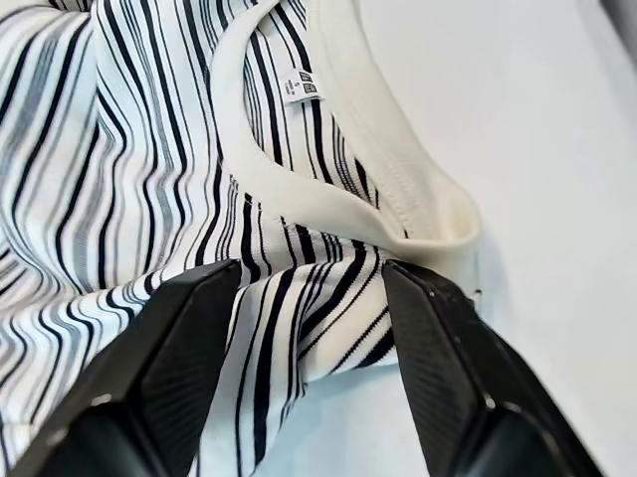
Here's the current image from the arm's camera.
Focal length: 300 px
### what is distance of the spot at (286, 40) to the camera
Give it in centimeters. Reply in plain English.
In camera coordinates, the spot at (286, 40) has a depth of 13 centimeters.

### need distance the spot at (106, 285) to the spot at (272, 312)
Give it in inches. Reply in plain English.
The vector from the spot at (106, 285) to the spot at (272, 312) has a length of 3 inches.

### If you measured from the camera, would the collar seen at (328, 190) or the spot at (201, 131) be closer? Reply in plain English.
Between the collar seen at (328, 190) and the spot at (201, 131), the one more in the foreground is the collar seen at (328, 190).

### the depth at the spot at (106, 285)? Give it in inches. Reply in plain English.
The estimated depth of the spot at (106, 285) from the camera is 5 inches.

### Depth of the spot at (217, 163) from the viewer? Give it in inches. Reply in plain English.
Measured from the camera, the spot at (217, 163) is 5 inches away.

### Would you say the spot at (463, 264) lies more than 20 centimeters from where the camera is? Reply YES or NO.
NO

